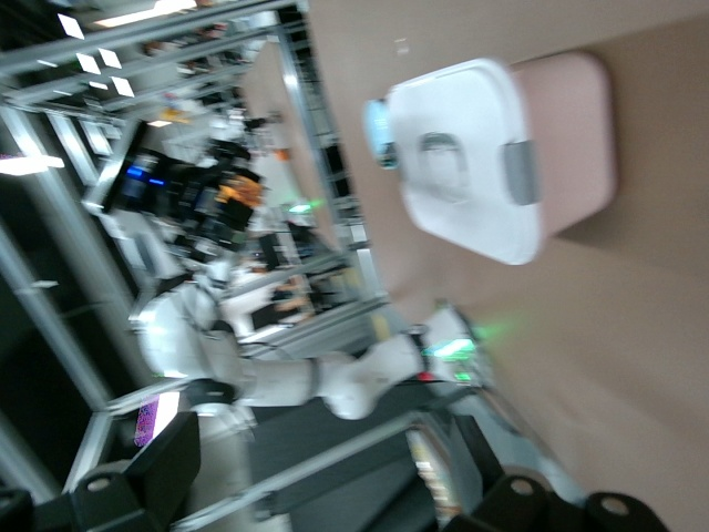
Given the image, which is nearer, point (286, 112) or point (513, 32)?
point (513, 32)

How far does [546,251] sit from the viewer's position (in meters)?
0.683

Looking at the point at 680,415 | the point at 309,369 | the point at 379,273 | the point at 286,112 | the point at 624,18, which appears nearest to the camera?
the point at 624,18

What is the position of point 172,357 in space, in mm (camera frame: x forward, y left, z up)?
(762, 330, -160)

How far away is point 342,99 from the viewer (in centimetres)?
136.0

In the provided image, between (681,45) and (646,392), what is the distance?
17.27 inches

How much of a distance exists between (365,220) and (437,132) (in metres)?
1.082

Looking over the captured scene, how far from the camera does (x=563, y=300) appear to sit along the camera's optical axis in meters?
0.689

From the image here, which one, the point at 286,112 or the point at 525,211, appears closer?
the point at 525,211

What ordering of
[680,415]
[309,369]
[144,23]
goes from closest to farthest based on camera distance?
[680,415]
[309,369]
[144,23]

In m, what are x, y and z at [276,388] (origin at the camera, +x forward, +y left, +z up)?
(0.960, 0.181, -0.271)

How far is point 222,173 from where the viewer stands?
548 mm

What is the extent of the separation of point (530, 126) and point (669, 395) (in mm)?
404

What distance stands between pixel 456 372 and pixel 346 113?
2.835ft

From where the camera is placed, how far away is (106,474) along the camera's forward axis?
0.377 feet

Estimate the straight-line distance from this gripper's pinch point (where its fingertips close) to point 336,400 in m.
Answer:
0.850

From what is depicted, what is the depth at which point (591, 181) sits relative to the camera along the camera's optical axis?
0.485 meters

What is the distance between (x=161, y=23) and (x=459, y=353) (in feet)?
4.311

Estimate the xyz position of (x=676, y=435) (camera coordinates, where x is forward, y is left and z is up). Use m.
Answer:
(0.565, -0.425, -0.223)

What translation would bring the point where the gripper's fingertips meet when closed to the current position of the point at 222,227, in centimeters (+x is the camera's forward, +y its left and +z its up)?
(38.7, 16.3, 11.1)

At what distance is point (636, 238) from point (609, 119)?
146mm

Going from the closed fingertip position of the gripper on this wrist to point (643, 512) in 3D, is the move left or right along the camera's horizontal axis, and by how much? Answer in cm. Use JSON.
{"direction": "right", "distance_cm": 7.4}

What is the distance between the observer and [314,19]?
1.333m

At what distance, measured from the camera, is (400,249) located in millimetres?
1375

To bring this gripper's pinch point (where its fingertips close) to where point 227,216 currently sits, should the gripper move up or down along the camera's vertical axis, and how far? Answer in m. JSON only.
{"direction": "up", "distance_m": 0.125}

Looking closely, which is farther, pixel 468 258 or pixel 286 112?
pixel 286 112

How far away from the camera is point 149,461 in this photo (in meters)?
0.116
